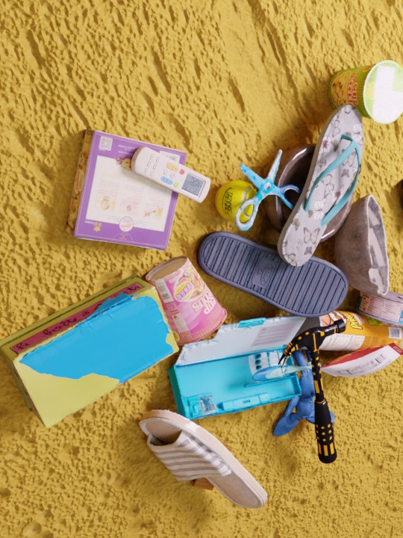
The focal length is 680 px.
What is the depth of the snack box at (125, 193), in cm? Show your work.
Edges: (135, 139), (113, 243)
Actual size ≈ 14.9 cm
Size in the image = √((135 - 113)² + (243 - 139)²) = 106 px
Distance = focal length × actual size / size in the image = 680 × 14.9 / 106 = 95.6 cm
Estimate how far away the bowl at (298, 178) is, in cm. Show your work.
Edges: (284, 153), (336, 232)
Actual size ≈ 15.4 cm
Size in the image = √((336 - 284)² + (232 - 153)²) = 95 px
Distance = focal length × actual size / size in the image = 680 × 15.4 / 95 = 110.2 cm
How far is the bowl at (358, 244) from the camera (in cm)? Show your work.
Edges: (367, 194), (378, 295)
Actual size ≈ 17.8 cm
Size in the image = √((378 - 367)² + (295 - 194)²) = 102 px
Distance = focal length × actual size / size in the image = 680 × 17.8 / 102 = 118.7 cm
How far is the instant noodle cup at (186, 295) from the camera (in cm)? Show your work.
Edges: (166, 260), (206, 337)
Actual size ≈ 13.0 cm
Size in the image = √((206 - 166)² + (337 - 260)²) = 87 px
Distance = focal length × actual size / size in the image = 680 × 13.0 / 87 = 101.6 cm
